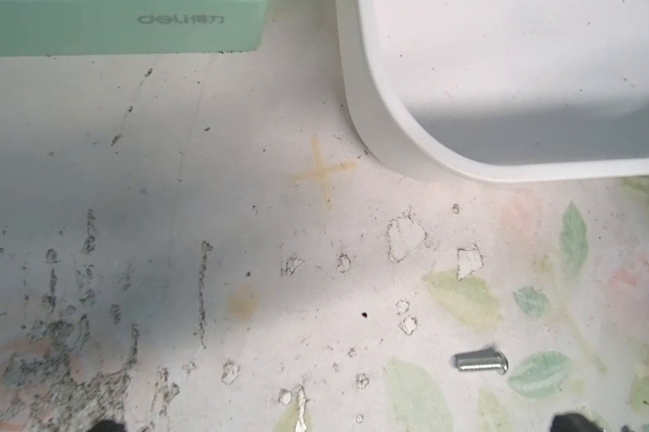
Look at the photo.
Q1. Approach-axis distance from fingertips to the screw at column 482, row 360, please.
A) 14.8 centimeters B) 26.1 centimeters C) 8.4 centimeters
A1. C)

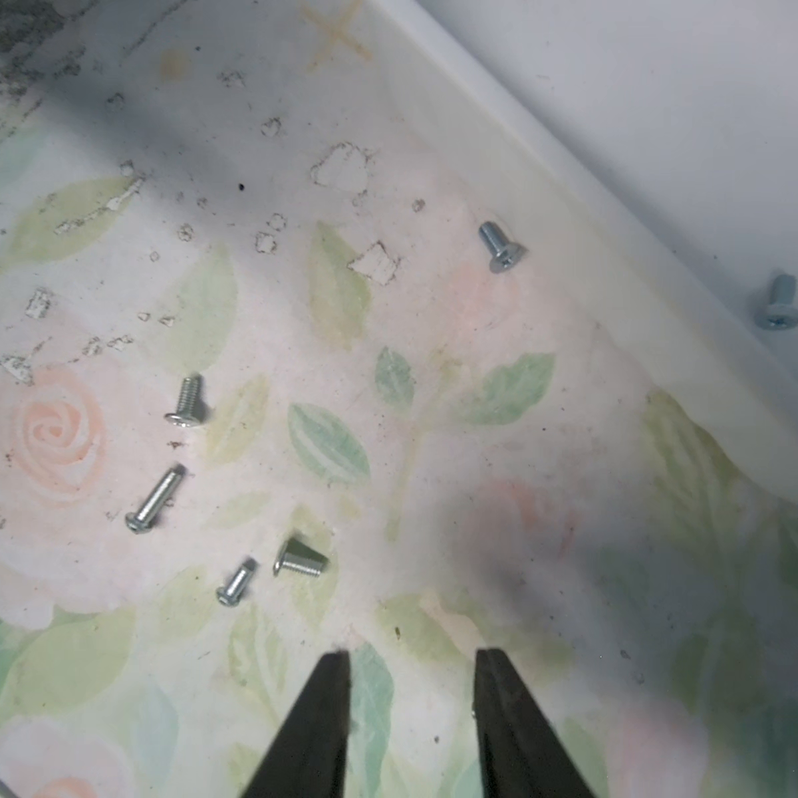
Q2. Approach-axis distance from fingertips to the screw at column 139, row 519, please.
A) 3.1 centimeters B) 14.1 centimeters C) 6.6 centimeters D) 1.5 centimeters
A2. C)

